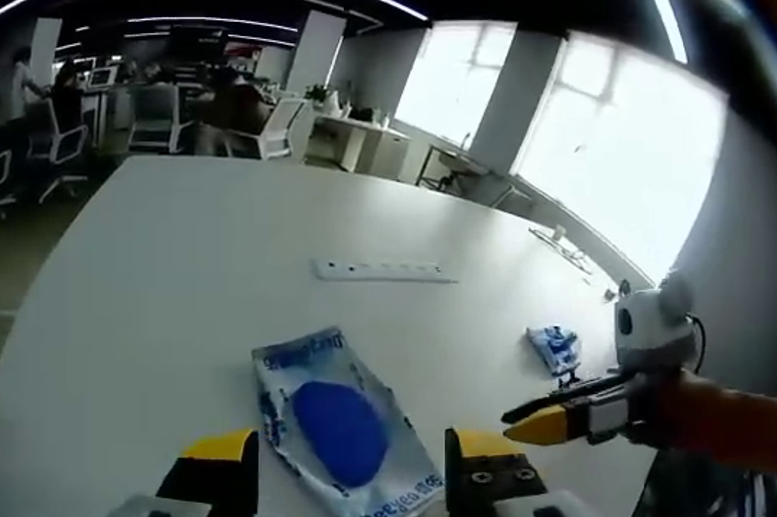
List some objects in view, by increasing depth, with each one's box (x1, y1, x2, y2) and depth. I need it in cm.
1. crumpled blue white wrapper: [526, 326, 581, 377]; 46.7 cm
2. white power strip: [313, 258, 458, 283]; 47.8 cm
3. office chair: [127, 84, 194, 153]; 169.4 cm
4. office chair: [224, 98, 308, 160]; 213.6 cm
5. green potted plant: [305, 84, 328, 105]; 288.5 cm
6. white desk: [316, 116, 410, 179]; 337.2 cm

